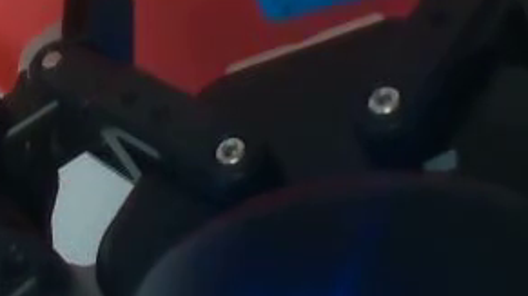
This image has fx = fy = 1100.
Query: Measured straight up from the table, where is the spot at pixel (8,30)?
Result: Its height is 0 millimeters.
